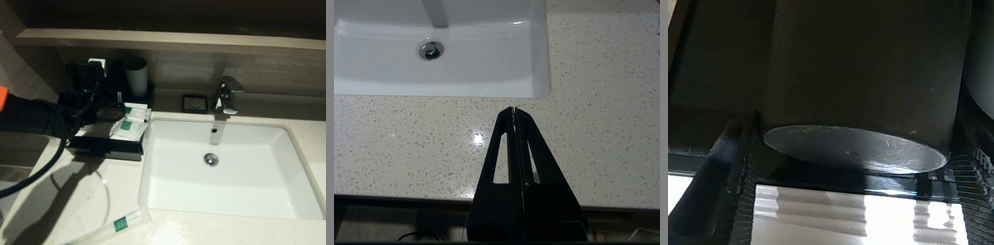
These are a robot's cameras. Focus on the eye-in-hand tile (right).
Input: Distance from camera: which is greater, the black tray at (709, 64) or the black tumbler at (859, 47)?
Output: black tray
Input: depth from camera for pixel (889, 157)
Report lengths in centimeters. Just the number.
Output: 11.5
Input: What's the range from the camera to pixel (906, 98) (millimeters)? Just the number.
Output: 94
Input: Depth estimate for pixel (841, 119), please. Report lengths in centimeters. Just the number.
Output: 9.2
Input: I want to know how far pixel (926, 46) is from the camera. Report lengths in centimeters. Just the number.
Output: 9.7
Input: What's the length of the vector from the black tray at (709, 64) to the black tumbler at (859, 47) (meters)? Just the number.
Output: 0.096
